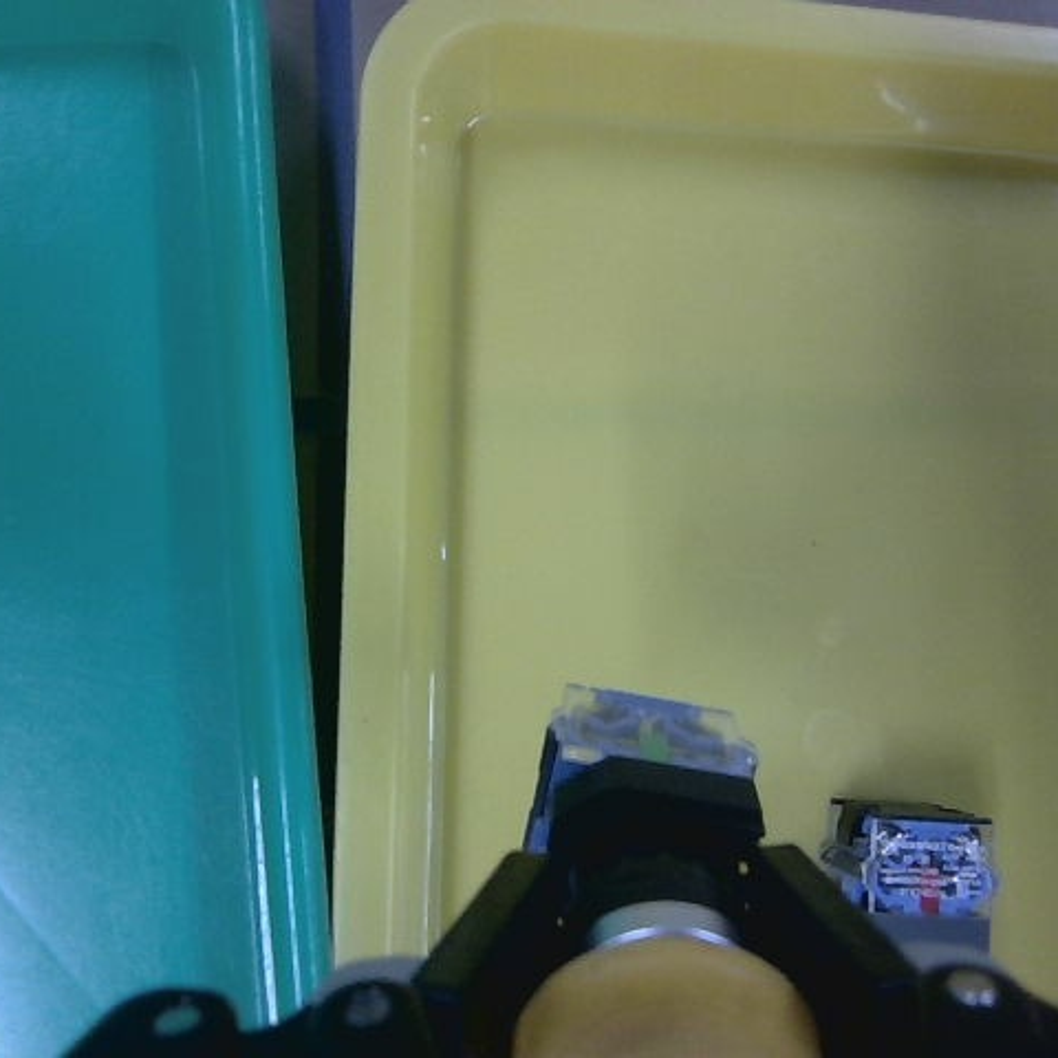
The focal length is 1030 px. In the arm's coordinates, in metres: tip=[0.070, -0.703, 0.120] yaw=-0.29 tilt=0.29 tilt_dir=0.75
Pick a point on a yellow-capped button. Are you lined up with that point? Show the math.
Yellow-capped button: pixel (646, 882)
Where the gripper would land: (557, 808)
Offset right in the image ~ -0.004 m
Offset up in the image ~ 0.007 m (measured in the arm's xy plane; from this camera angle, the point appears below the landing spot)
Image right, in the arm's axes = (cos(yaw), sin(yaw)) = (cos(-0.29), sin(-0.29)) = (0.958, -0.286)
Image up, in the arm's axes = (-sin(yaw), cos(yaw)) = (0.286, 0.958)
Move = offset right * image right + offset up * image up = -0.004 * (0.958, -0.286) + 0.007 * (0.286, 0.958) = (-0.002, 0.008) m
Target = tip + move = (0.070, -0.703) + (-0.002, 0.008) = (0.068, -0.695) m
Length of the move = sqrt((-0.002)**2 + 0.008**2) = 0.008 m
Lined up (within 0.02 m)? 0.008 < 0.02, so yes
